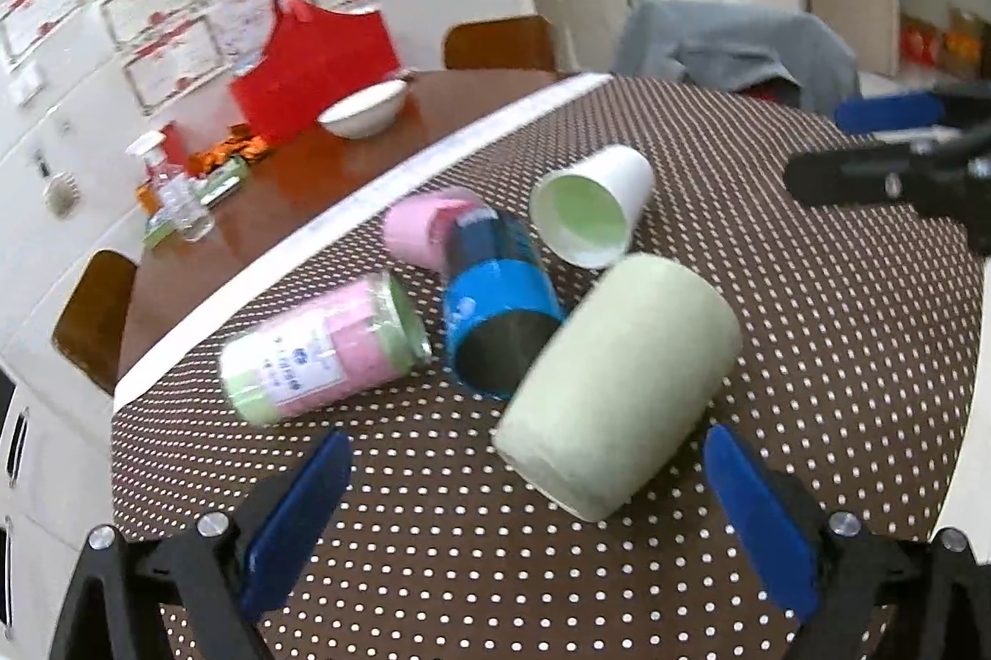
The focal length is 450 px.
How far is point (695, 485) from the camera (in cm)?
19.6
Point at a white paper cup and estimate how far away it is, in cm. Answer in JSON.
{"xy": [625, 380], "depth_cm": 17.2}
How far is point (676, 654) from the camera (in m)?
0.140
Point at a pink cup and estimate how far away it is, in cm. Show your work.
Pixel: (418, 224)
Edge pixels: (404, 261), (447, 188)
Size in pixels = sqrt((447 - 404)^2 + (261 - 188)^2) = 85 px
Actual size: about 6.7 cm
Depth = focal length * actual size / size in pixels = 450 * 6.7 / 85 = 35.5 cm
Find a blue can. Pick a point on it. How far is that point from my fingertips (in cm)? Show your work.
Where the fingertips would meet: at (524, 421), depth: about 13.1 cm
Blue can: at (503, 313), depth: about 22.2 cm
Forward = object depth - fingertip depth = 22.2 - 13.1 = 9.1 cm
Right of the fingertips: about -1.0 cm
Down from the fingertips: about -3.0 cm
Total distance = sqrt(forward^2 + right^2 + down^2) = sqrt(9.1^2 + (-1.0)^2 + (-3.0)^2) = 9.6 cm
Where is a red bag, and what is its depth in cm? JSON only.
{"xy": [320, 56], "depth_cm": 89.3}
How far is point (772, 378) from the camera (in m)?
0.225
